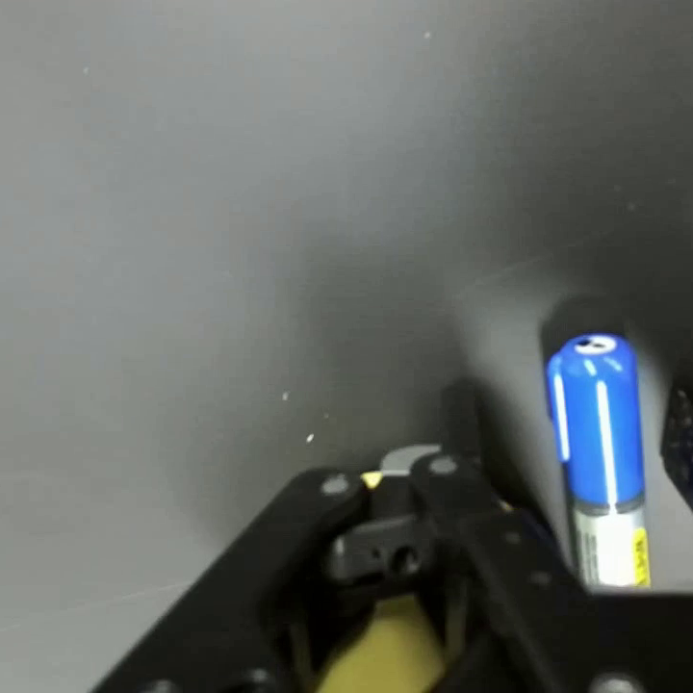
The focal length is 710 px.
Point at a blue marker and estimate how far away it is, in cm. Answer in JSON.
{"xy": [604, 424], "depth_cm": 16.5}
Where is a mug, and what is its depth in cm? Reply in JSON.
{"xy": [389, 654], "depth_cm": 11.6}
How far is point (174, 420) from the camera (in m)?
0.19
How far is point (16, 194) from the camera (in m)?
0.17
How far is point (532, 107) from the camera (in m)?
0.15
